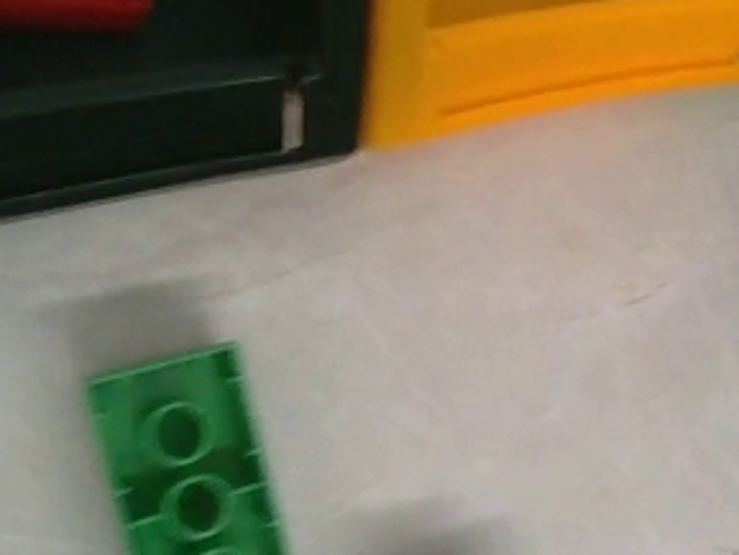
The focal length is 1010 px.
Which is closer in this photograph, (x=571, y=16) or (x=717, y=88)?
(x=571, y=16)

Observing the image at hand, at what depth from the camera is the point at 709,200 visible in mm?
285

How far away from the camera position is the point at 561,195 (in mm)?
271

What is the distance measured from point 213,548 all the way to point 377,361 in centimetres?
6.0

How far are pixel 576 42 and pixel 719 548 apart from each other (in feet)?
0.499

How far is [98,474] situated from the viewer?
234 millimetres

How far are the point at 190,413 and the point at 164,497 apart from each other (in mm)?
18

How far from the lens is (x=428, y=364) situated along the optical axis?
0.257 meters

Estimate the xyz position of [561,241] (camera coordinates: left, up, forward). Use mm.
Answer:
(-52, 10, 270)

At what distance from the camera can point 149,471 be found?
21.9 cm

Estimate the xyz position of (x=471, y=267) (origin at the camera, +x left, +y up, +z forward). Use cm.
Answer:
(-2.7, 0.3, 26.2)

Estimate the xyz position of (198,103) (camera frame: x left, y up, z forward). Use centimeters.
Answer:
(3.2, 3.4, 20.1)

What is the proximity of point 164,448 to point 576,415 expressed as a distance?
11.0 cm

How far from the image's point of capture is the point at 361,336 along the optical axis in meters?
0.253

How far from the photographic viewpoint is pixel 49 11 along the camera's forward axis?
219mm

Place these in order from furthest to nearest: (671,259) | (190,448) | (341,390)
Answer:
(671,259) > (341,390) > (190,448)

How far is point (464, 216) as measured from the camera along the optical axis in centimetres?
26.2

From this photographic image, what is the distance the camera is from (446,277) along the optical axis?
0.260 m

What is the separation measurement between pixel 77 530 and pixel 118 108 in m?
0.095

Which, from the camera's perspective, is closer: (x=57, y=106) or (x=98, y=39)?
(x=57, y=106)

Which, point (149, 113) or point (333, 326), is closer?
point (149, 113)

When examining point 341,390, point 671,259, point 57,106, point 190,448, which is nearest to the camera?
point 57,106

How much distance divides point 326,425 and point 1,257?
81 millimetres
